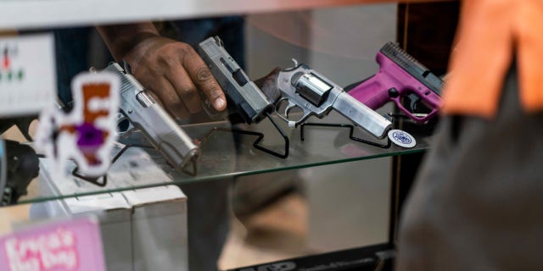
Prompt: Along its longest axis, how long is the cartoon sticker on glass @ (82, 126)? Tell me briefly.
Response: 10.0 centimetres or so.

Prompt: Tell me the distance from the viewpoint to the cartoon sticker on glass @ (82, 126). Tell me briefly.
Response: Roughly 99.8 centimetres.

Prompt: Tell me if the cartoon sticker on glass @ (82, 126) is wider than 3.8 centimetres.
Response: yes

